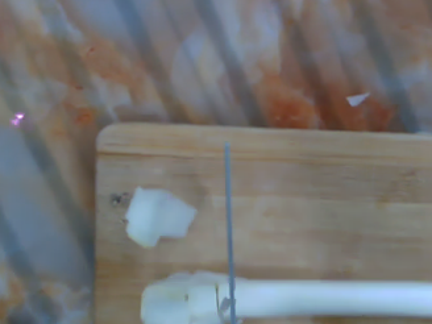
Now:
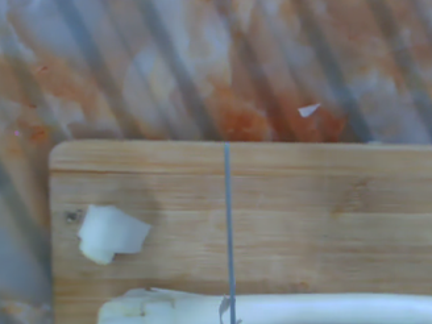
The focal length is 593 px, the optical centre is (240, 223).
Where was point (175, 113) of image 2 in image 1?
[223, 99]
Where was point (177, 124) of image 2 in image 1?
[224, 110]
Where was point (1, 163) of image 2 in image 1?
[45, 144]
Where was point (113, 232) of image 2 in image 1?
[160, 215]
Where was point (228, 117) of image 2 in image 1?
[275, 104]
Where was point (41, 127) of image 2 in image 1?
[87, 109]
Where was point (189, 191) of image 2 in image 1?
[235, 177]
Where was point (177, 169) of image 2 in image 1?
[224, 154]
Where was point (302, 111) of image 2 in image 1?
[350, 100]
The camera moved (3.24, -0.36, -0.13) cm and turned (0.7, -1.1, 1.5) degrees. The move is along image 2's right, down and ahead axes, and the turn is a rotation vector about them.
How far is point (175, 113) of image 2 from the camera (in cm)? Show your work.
In image 1: (223, 99)
Lens distortion: small
Without the rotation = (223, 99) rotated by (-0.7, 1.1, -1.5) degrees = (231, 107)
Parallax in x = 231 − 175 = 56 px
Pixels from centre = 231 − 240 = -9 px
Depth = (focal length × move right − pixels from centre × move ahead) ÷ parallax = (593 × 3.24 − (-9) × (-0.13)) ÷ 56 = (1921.32 − 1.17) ÷ 56 = 1920.15 ÷ 56 = 34.3 cm
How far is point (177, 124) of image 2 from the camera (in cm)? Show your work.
In image 1: (224, 110)
Lens distortion: small
Without the rotation = (224, 110) rotated by (-0.7, 1.1, -1.5) degrees = (233, 118)
Parallax in x = 233 − 177 = 56 px
Pixels from centre = 233 − 240 = -7 px
Depth = (focal length × move right − pixels from centre × move ahead) ÷ parallax = (593 × 3.24 − (-7) × (-0.13)) ÷ 56 = (1921.32 − 0.91) ÷ 56 = 1920.41 ÷ 56 = 34.3 cm
